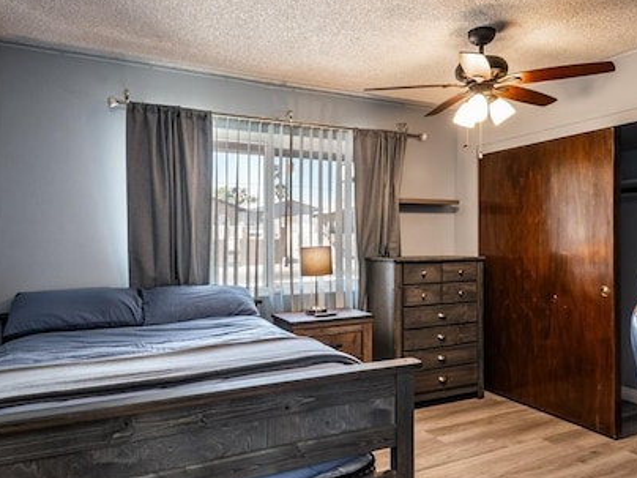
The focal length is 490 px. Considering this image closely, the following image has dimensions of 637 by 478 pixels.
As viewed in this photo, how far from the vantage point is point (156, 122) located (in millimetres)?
3589

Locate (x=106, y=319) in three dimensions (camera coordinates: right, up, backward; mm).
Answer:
(-1260, -490, -3086)

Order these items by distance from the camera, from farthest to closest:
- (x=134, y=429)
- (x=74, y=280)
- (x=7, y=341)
(x=74, y=280) > (x=7, y=341) > (x=134, y=429)

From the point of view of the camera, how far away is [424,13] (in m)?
2.69

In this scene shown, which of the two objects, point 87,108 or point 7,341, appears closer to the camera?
point 7,341

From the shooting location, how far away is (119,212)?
11.8 ft

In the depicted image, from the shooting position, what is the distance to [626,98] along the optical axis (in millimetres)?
3080

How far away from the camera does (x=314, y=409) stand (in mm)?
1497

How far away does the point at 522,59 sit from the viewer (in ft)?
10.9

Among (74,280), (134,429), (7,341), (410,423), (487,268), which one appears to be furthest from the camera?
(487,268)

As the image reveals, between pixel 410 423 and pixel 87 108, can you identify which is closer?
pixel 410 423

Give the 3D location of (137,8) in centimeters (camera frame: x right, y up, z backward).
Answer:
(-96, 124, -281)

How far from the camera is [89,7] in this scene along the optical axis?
9.27 ft

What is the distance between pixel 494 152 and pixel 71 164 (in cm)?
321

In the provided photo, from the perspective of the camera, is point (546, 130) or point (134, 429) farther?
point (546, 130)

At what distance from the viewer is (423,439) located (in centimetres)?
313

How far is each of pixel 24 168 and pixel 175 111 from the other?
1018mm

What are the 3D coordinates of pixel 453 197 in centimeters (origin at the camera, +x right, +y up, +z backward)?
(133, 40, -467)

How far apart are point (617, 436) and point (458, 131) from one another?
9.70ft

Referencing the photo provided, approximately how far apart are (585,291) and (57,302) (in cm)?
338

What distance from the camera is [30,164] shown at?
11.2 ft

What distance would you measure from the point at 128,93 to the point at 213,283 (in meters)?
1.46

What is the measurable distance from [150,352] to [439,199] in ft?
10.2
